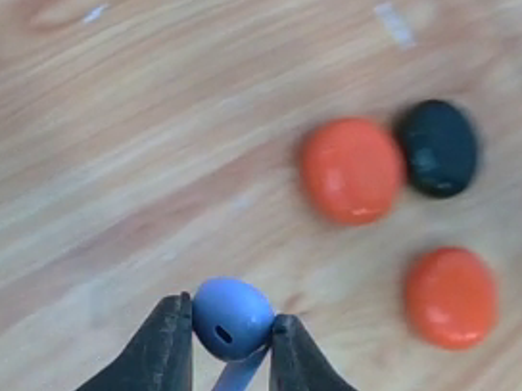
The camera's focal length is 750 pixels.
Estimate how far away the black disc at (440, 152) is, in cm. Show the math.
Physical span ≈ 4.6 cm
Endpoints: (426, 102), (453, 194)
Span in the image = √((453 - 426)² + (194 - 102)²) = 96 px
Distance = focal length × physical span / span in the image = 750 × 4.6 / 96 = 35.9 cm
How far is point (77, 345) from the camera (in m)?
0.282
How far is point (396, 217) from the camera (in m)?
0.362
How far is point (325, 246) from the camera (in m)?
0.340
